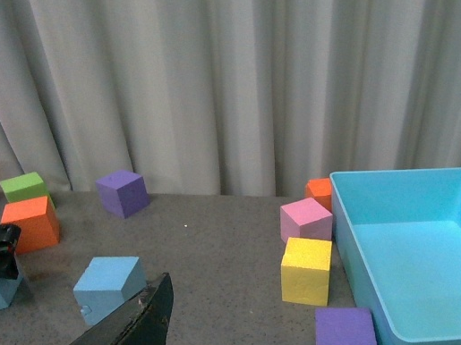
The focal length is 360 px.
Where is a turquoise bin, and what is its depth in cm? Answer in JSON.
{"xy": [416, 230], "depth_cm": 59.6}
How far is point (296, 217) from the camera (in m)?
0.520
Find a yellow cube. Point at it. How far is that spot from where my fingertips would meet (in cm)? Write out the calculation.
Where the fingertips would meet: at (310, 282), depth ≈ 10.0 cm
Yellow cube: at (306, 260), depth ≈ 43.6 cm
Forward = object depth − fingertip depth = 43.6 − 10.0 = 33.6 cm
Right of the fingertips ≈ 2.1 cm
Down from the fingertips ≈ 4.8 cm
Straight-line distance = √(forward² + right² + down²) = √(33.6² + 2.1² + 4.8²) = 34.0 cm
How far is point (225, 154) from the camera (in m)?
0.700
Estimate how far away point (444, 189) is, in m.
0.593
